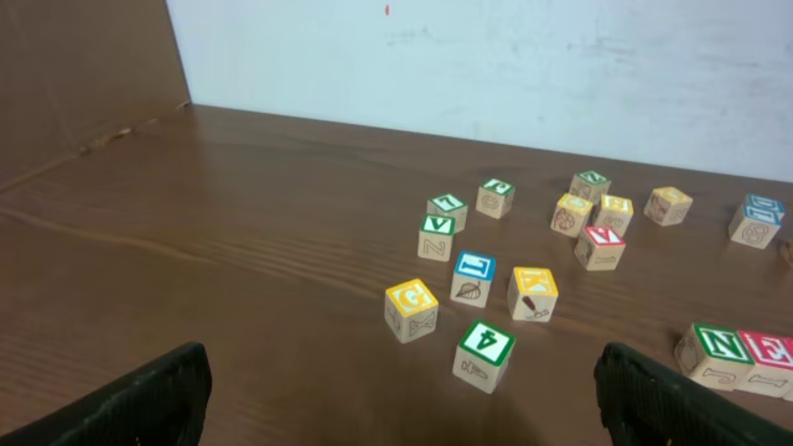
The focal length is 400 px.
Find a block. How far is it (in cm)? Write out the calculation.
Pixel: (486, 345)
Edges: (468, 381), (497, 328)
Size in pixels = √((497 − 468)² + (381 − 328)²) = 60 px
Physical size ≈ 4.0 cm
Distance = focal length × physical size / size in pixels = 400 × 4.0 / 60 = 26.7 cm
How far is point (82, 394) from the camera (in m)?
0.255
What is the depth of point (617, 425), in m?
0.087
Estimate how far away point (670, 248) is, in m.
0.404
